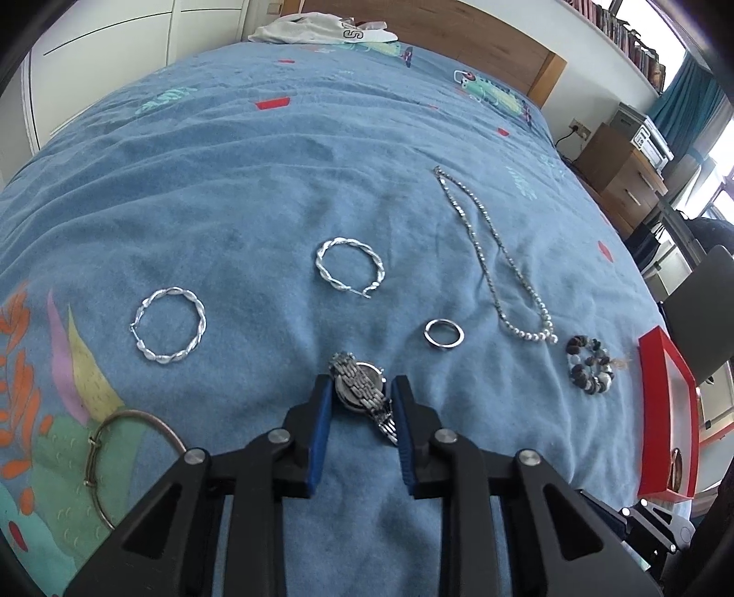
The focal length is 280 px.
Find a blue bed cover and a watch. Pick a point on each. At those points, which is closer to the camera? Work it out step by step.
Blue bed cover: pixel (275, 183), depth ≈ 17.2 cm
Watch: pixel (360, 390), depth ≈ 11.5 cm
Compare the depths: 11.5 < 17.2
Closer to the camera: watch
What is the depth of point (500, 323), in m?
0.162
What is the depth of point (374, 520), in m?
0.094
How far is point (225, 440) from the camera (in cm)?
9.6
